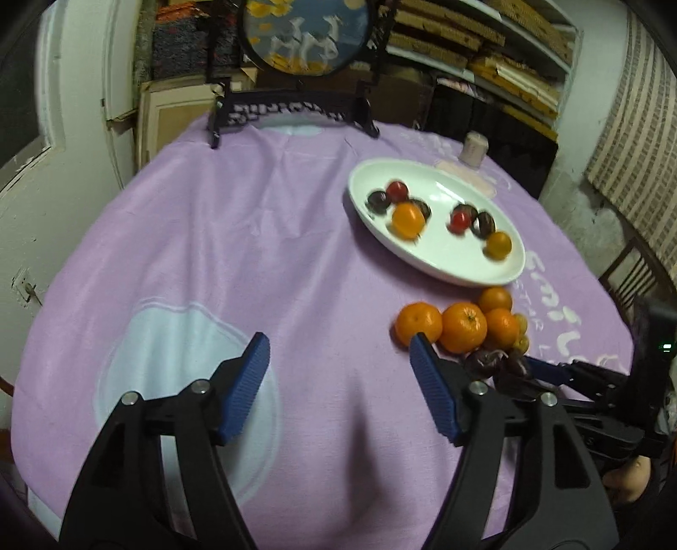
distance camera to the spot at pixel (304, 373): 16.5cm.
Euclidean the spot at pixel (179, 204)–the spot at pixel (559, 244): 67.1cm.
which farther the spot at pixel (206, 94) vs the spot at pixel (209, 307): The spot at pixel (206, 94).
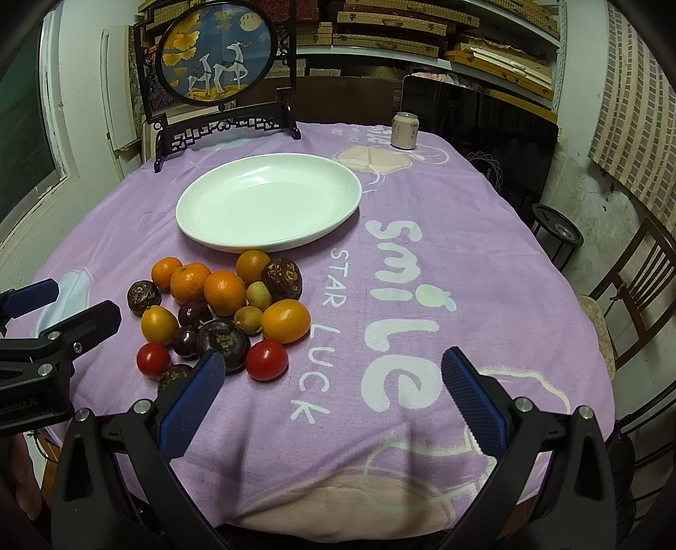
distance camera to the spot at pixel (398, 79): 102.7cm.
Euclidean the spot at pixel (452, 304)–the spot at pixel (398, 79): 132.6cm.
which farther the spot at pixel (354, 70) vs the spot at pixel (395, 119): The spot at pixel (354, 70).
